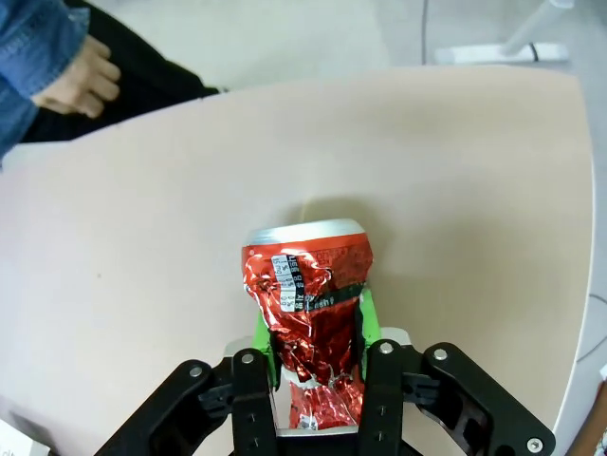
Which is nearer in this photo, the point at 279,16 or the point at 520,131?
the point at 520,131

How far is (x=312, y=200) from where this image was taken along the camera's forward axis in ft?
0.53

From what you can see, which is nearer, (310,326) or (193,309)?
(310,326)

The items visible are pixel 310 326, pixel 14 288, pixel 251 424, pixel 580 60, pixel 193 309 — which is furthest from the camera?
pixel 580 60

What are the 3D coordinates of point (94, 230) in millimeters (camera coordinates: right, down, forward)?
(-140, -3, 196)

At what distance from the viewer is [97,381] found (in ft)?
0.71

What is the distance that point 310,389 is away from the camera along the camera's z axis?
0.12m

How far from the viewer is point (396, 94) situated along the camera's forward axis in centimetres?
14.4

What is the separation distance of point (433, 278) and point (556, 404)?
11.1 centimetres

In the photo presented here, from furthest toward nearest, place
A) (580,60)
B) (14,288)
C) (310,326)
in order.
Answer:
(580,60) > (14,288) > (310,326)

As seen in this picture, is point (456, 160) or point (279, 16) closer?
point (456, 160)

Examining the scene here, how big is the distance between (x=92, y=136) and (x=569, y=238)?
11.02 inches

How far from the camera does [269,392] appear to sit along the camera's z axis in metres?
0.09

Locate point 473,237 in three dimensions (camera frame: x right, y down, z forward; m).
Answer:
(0.075, 0.001, 0.145)

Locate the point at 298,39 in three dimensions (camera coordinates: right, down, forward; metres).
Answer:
(-0.025, -0.506, 0.797)

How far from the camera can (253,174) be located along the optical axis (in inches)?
6.51

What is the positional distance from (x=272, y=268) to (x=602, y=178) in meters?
1.06

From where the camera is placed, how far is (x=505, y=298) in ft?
0.47

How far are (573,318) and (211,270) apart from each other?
0.631 feet

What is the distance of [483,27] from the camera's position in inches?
29.02

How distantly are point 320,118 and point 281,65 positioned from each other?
2.526 ft

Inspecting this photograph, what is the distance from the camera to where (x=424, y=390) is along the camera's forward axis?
0.315 feet

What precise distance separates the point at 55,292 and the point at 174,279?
4.99 inches
